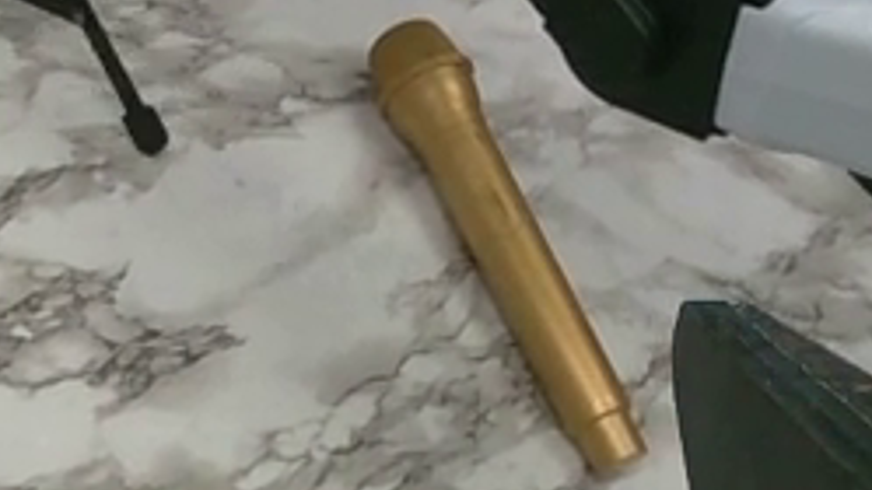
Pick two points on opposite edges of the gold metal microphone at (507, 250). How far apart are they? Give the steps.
True size ≈ 23.0 cm
Edges: (396, 28), (617, 469)
Size in the image = sqrt((617 - 396)^2 + (469 - 28)^2) = 493 px
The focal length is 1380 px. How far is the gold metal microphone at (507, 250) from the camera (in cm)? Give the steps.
Depth = focal length * true size / size in the image = 1380 * 23.0 / 493 = 64.4 cm
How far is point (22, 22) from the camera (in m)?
0.632
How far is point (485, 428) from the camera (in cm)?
59.5
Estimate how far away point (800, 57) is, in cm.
43.8
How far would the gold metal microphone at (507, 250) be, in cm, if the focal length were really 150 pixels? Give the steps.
Depth = focal length * true size / size in the image = 150 * 23.0 / 493 = 7.0 cm
